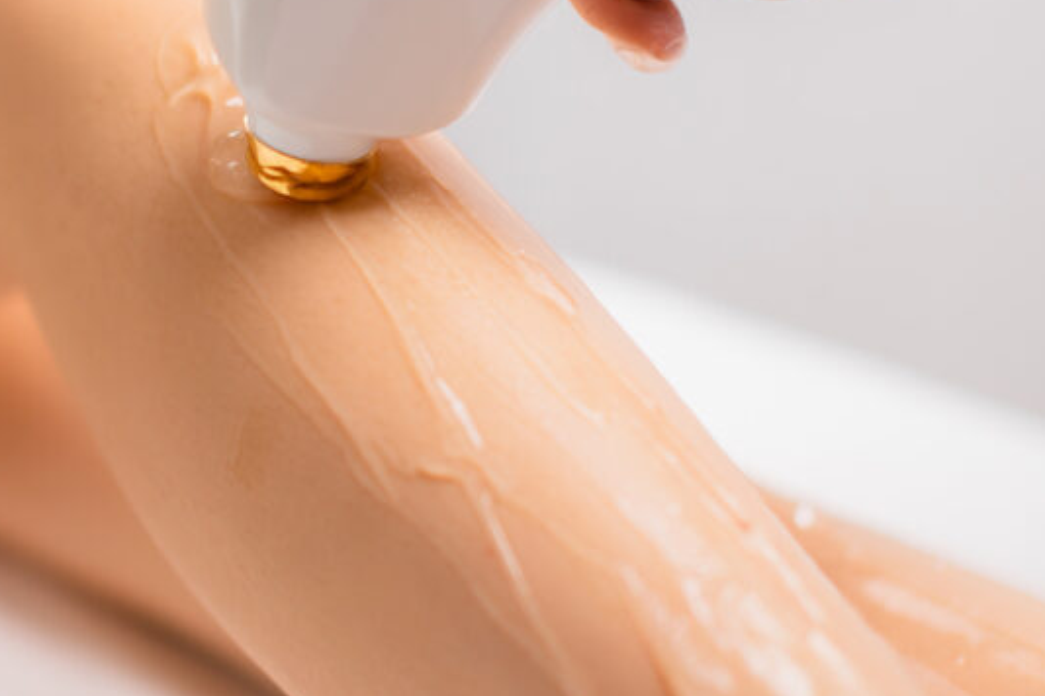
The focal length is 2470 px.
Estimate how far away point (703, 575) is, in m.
0.531
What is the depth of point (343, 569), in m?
0.546
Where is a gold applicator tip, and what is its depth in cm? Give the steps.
Position in the image: (306, 173)
Edges: (249, 163), (364, 184)
Apparent span = sqrt((364 - 249)**2 + (184 - 163)**2) = 117 px
Physical span ~ 2.7 cm
Distance from the camera = focal length * physical span / apparent span = 2470 * 2.7 / 117 = 57.0 cm
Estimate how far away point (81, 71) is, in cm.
60.7
